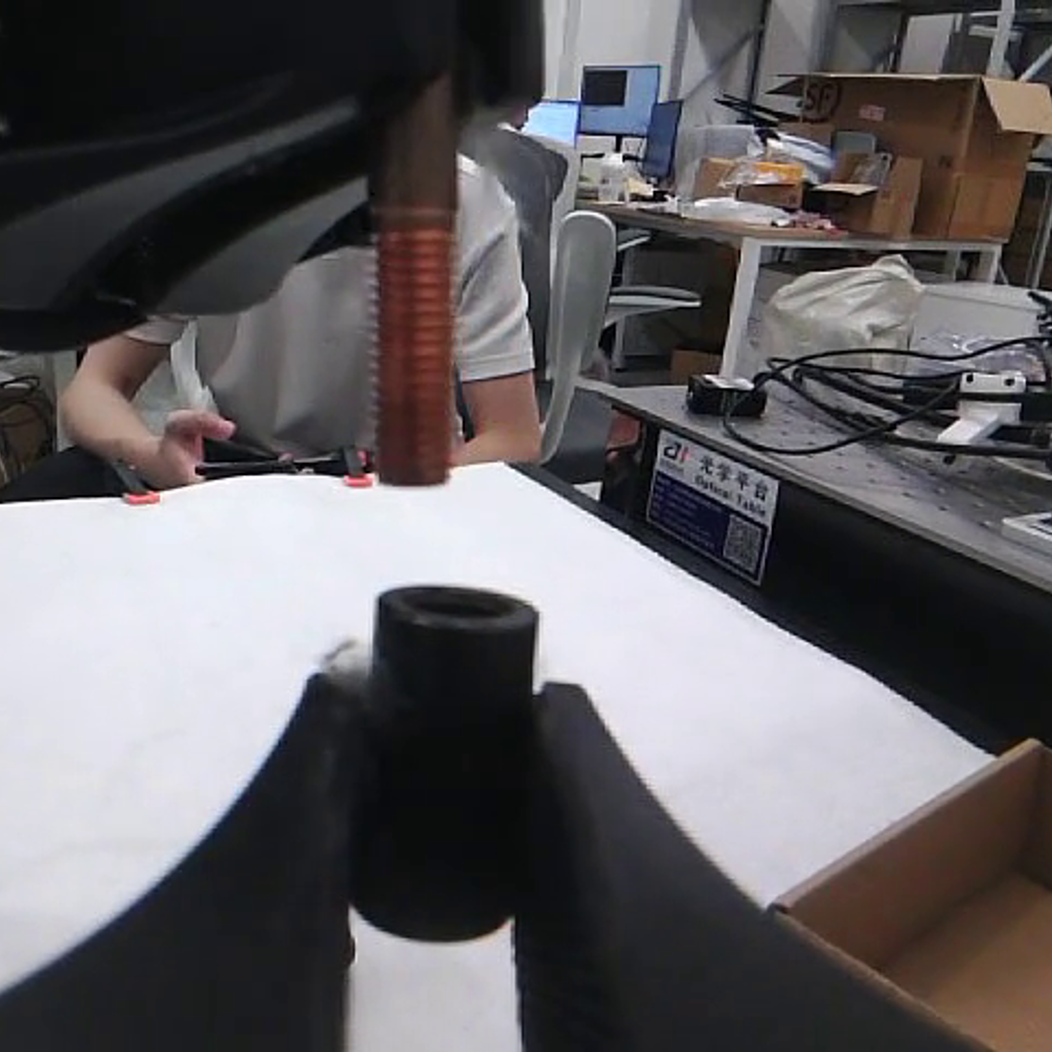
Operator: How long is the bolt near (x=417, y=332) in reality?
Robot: About 1.5 inches
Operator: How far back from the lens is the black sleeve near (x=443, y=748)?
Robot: About 4.2 inches
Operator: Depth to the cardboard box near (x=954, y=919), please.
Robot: About 13.5 inches
